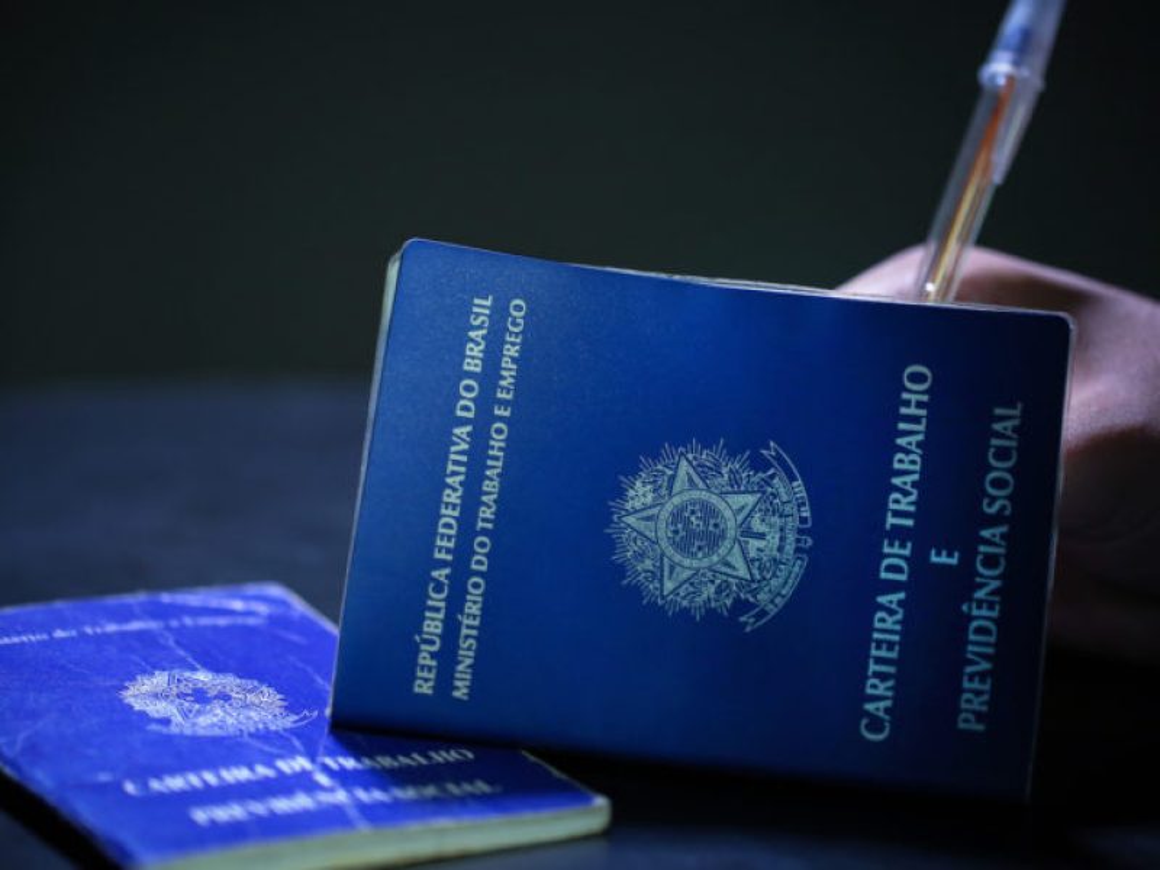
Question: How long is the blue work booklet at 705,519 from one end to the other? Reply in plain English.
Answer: 5 in or so.

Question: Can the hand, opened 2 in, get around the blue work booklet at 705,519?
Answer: no

